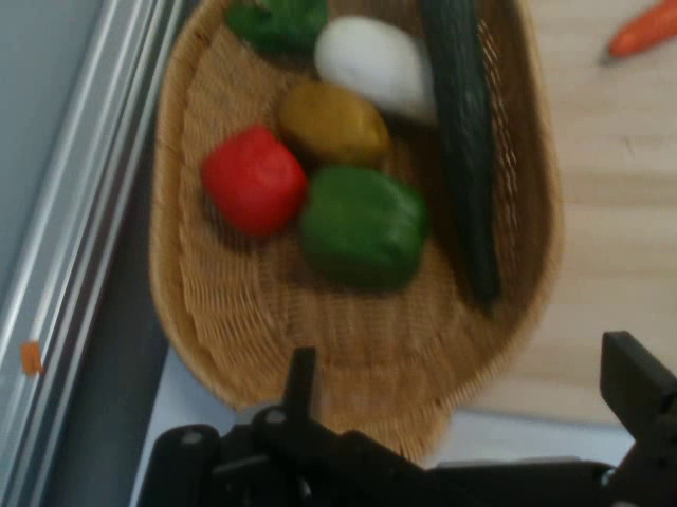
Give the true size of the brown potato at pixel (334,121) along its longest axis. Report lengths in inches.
Roughly 3.4 inches at its longest.
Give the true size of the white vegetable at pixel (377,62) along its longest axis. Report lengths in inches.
Roughly 3.6 inches at its longest.
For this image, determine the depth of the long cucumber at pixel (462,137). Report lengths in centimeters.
It's about 41.8 centimeters away.
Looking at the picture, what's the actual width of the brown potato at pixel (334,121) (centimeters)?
My estimate is 5.2 centimeters.
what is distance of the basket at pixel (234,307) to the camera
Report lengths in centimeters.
The basket at pixel (234,307) sits about 45.0 centimeters away.
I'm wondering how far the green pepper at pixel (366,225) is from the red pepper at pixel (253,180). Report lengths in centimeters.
They're about 8.3 centimeters apart.
